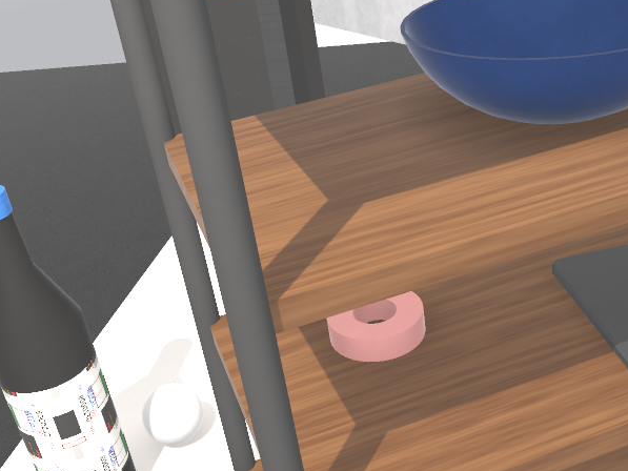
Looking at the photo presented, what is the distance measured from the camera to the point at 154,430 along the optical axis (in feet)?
2.50

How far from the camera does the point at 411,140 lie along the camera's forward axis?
0.52 m

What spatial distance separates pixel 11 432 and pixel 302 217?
81.11 inches

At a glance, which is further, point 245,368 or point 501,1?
point 501,1

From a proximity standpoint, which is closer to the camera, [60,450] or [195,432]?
[60,450]

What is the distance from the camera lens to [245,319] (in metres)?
0.36

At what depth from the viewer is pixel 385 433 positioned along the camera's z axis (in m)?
0.51

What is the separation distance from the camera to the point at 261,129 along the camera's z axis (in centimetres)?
57.1

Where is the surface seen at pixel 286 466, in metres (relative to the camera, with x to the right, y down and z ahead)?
(-0.013, 0.112, 0.404)

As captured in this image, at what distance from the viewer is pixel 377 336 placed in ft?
1.87

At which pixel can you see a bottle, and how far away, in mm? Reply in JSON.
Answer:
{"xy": [45, 360], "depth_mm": 631}

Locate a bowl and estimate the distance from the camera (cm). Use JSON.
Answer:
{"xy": [561, 35], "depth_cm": 59.0}

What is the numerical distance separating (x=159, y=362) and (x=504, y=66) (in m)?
0.59

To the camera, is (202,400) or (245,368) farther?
(202,400)

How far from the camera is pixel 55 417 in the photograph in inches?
25.74

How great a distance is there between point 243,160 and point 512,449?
24.0 cm

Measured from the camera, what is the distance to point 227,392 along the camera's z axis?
679 millimetres

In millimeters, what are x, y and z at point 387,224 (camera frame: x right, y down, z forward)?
(37, -6, 424)

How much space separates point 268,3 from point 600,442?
1.80m
